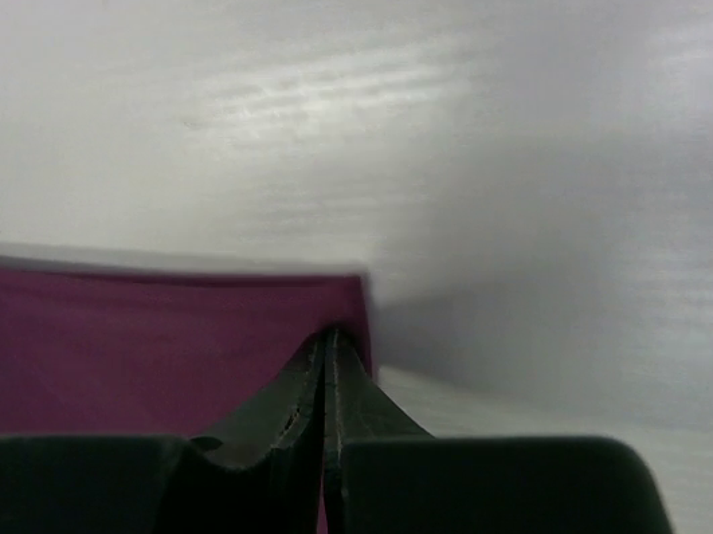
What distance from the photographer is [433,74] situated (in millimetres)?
119

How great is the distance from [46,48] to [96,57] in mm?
18

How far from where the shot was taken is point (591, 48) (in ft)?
0.350

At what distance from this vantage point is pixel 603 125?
0.111 m

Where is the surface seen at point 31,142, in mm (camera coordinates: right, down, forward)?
(-105, -40, 169)

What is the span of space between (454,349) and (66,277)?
13.3cm

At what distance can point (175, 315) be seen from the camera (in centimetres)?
16.6

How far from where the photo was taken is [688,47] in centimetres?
10.1

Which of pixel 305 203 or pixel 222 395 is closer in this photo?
pixel 305 203

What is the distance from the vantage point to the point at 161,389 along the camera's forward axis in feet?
0.587

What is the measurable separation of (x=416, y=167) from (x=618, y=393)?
0.074m

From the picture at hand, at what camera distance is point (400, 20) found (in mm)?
117

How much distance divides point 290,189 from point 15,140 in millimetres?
101

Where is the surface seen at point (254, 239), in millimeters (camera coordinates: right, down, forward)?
(-29, -8, 152)

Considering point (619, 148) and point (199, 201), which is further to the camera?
point (199, 201)

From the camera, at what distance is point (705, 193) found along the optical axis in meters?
0.109

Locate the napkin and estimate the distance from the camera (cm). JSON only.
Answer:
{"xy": [116, 340], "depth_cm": 17.9}
